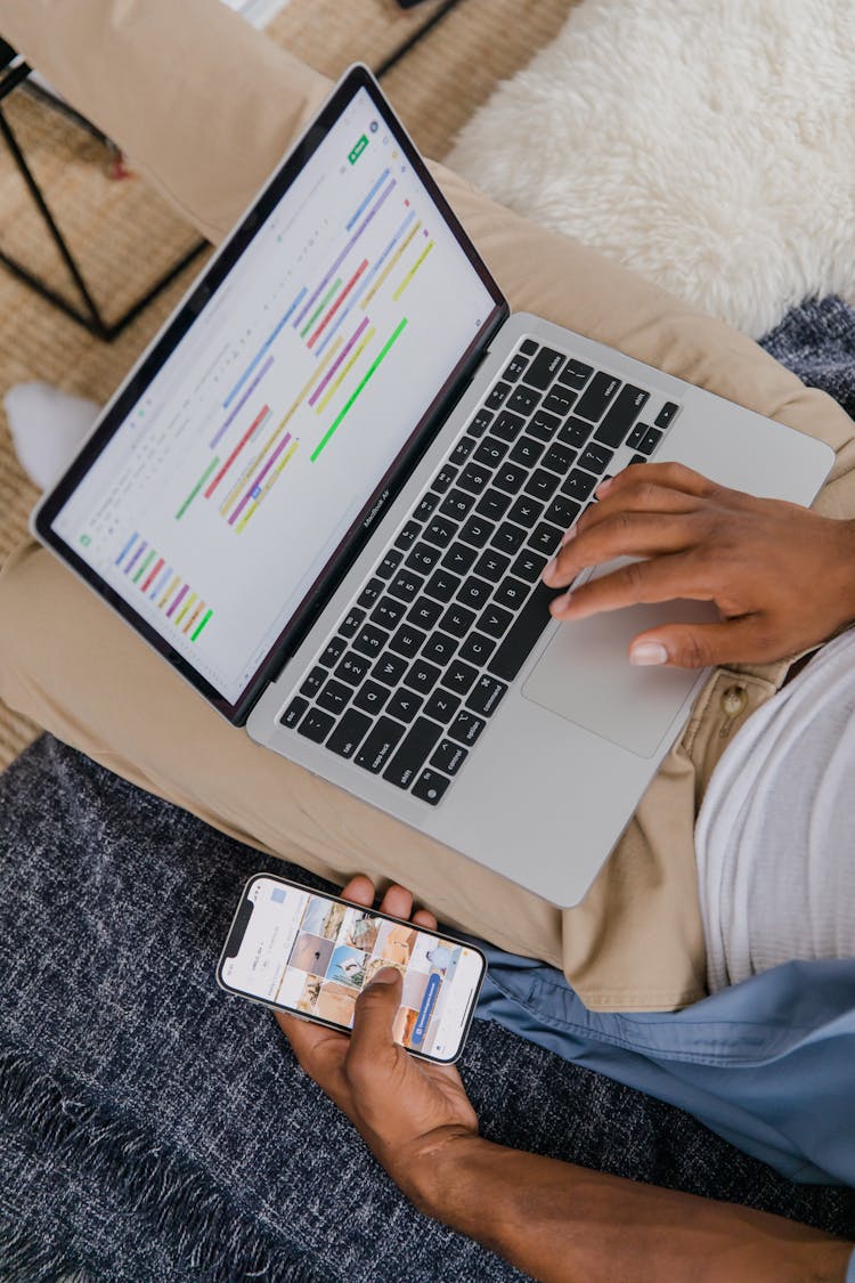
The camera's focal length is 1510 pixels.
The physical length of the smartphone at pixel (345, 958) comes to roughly 15.5 centimeters.
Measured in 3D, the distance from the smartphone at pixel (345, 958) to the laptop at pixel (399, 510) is 27.7 centimeters.
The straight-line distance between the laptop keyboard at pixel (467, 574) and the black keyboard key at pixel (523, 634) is 4.9 centimeters.
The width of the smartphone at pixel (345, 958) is 7.6 centimeters.
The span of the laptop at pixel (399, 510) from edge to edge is 31.7 centimeters.
